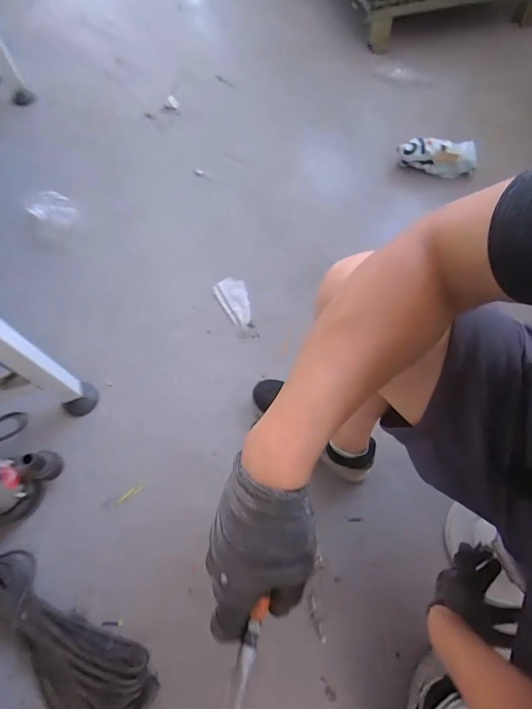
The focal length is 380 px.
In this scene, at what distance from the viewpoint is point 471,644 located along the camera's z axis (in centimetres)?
40.8

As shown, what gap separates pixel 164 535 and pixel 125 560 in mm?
83

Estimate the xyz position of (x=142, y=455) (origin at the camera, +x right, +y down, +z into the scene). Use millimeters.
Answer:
(-272, 223, 840)

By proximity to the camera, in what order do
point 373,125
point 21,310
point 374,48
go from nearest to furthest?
point 21,310 → point 374,48 → point 373,125

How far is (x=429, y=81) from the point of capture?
1.429 metres

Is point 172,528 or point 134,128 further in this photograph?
point 134,128

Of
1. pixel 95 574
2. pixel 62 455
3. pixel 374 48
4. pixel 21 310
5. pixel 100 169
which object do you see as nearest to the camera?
pixel 95 574

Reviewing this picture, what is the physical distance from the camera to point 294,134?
172.8 cm

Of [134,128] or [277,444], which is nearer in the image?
[277,444]

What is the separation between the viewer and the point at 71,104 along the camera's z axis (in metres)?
1.166

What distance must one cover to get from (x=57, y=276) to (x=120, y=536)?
0.683 m

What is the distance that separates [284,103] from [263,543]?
1.824m

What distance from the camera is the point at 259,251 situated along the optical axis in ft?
3.779

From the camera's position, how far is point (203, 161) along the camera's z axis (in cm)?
114.2

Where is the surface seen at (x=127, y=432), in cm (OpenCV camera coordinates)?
(-31.0, 17.4, 85.4)

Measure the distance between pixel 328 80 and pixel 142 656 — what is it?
1847 mm

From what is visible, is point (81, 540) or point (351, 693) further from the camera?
point (81, 540)

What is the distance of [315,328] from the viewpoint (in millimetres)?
345

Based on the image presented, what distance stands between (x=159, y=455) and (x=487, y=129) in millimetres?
1604

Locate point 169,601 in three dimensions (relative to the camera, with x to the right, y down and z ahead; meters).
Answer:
(-0.179, 0.459, 0.708)

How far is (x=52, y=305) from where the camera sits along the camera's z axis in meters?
0.979

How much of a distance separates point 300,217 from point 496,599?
3.263 feet

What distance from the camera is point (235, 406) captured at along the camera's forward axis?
873 mm
